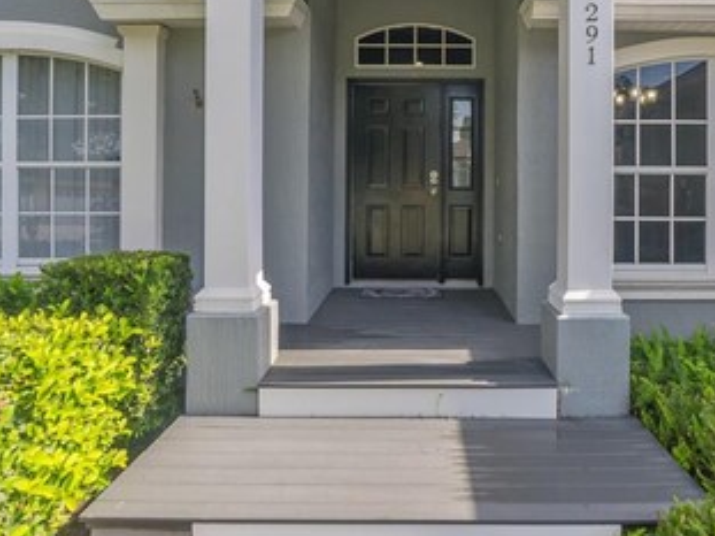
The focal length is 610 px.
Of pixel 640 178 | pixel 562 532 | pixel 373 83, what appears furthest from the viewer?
pixel 373 83

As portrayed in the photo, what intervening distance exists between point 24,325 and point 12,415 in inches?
23.5

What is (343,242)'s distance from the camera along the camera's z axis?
21.3 ft

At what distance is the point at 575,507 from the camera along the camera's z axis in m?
2.75

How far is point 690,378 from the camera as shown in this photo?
3.83 metres

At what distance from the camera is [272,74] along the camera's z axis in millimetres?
5012

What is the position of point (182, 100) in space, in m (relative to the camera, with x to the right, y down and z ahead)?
(-1.43, -1.43, 5.10)

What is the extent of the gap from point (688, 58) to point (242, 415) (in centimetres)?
441

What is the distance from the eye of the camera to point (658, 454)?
317cm

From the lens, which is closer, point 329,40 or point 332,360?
point 332,360

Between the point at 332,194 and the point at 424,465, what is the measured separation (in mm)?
3526

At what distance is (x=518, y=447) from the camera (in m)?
3.36

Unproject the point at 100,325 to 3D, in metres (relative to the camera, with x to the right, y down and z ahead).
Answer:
(-1.32, 0.27, 3.43)

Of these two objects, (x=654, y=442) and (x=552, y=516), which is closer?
(x=552, y=516)

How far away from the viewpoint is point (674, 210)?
196 inches

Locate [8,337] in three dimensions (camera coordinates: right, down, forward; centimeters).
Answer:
(-154, 28, 299)

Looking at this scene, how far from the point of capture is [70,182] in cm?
540

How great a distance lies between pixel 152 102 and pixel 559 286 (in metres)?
3.49

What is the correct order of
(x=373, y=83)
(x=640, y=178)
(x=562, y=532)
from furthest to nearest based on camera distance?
1. (x=373, y=83)
2. (x=640, y=178)
3. (x=562, y=532)

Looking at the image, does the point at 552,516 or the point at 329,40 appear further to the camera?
the point at 329,40

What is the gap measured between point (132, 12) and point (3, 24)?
1213 mm

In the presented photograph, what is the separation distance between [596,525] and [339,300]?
3555 mm

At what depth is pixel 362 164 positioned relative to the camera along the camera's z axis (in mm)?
6406
